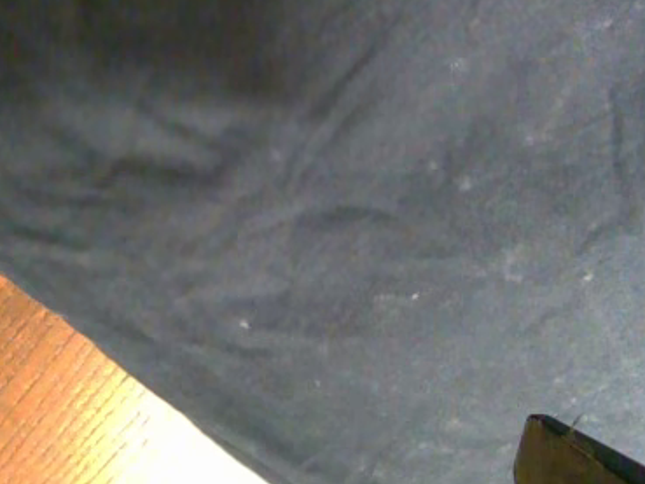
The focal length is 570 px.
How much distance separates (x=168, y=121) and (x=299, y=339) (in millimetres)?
84

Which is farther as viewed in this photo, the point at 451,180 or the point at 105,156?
the point at 451,180

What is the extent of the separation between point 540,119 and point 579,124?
0.041 feet

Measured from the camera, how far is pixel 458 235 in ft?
0.636

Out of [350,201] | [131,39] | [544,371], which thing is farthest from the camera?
[544,371]

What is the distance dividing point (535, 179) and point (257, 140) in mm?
90

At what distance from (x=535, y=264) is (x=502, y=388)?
45 mm

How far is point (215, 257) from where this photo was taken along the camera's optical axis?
182 mm

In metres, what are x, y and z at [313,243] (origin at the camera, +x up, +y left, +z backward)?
(-0.001, 0.004, -0.186)

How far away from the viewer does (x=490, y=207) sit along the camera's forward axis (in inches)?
7.61

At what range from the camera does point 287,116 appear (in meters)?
0.176

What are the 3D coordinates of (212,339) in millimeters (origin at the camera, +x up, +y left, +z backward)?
(-33, 37, -188)

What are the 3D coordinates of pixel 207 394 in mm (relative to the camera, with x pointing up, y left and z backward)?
(-53, 40, -192)

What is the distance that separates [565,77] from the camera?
0.188 metres

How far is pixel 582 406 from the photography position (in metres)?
0.215

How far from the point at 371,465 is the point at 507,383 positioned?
56mm

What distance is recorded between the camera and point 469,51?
0.595ft

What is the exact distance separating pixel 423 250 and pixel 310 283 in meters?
0.039

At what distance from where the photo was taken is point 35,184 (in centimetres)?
16.7

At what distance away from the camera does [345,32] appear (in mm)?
174

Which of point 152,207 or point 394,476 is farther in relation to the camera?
point 394,476

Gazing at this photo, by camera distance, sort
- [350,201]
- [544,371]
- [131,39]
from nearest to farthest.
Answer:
[131,39] < [350,201] < [544,371]

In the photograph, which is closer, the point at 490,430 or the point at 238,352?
the point at 238,352
